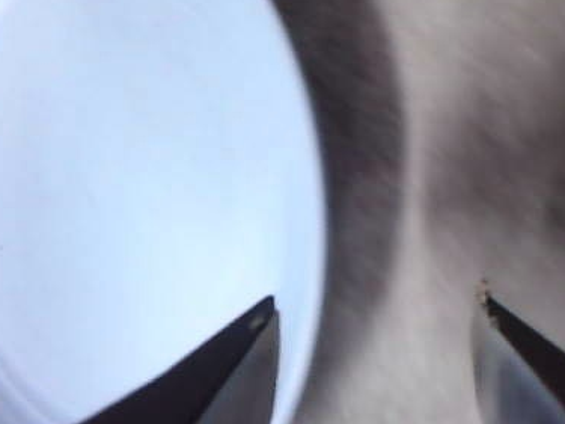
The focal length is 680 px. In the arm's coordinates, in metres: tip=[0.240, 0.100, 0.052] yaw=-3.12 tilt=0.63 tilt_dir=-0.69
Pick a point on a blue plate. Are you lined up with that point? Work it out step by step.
Blue plate: at (80, 139)
Spot straight below the gripper: (468, 312)
Gap right in the picture ≈ -0.126 m
Gap up in the picture ≈ 0.044 m
Picture right, in the arm's axes = (cos(yaw), sin(yaw)) = (cos(-3.12), sin(-3.12)) = (-1.000, -0.022)
Picture up, in the arm's axes = (-sin(yaw), cos(yaw)) = (0.022, -1.000)
Move = gap right × picture right + gap up × picture up = -0.126 × (-1.000, -0.022) + 0.044 × (0.022, -1.000) = (0.127, -0.041) m
Goal = tip + move = (0.240, 0.100) + (0.127, -0.041) = (0.367, 0.059) m
Length of the move = √(0.127² + (-0.041)²) = 0.133 m
Lined up (within 0.02 m)? 0.133 ≥ 0.02, so no
